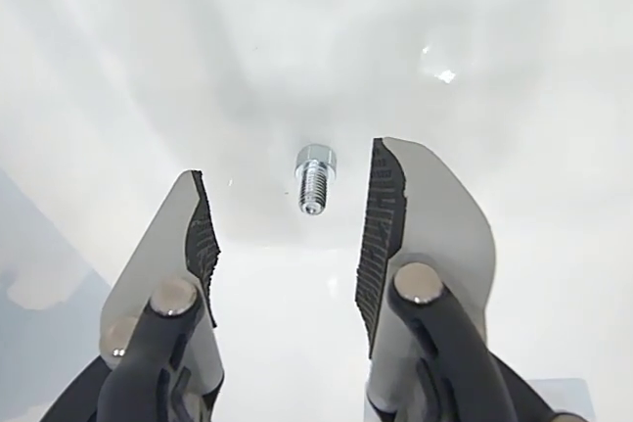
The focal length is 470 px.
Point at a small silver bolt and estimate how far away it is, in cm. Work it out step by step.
Pixel: (314, 176)
Edge pixels: (307, 215), (319, 144)
Size in pixels = √((319 − 307)² + (215 − 144)²) = 72 px
Actual size ≈ 2.2 cm
Distance from the camera = focal length × actual size ÷ size in pixels = 470 × 2.2 ÷ 72 = 14.4 cm
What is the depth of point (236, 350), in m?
0.246
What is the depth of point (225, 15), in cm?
11.5
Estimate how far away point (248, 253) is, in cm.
18.5
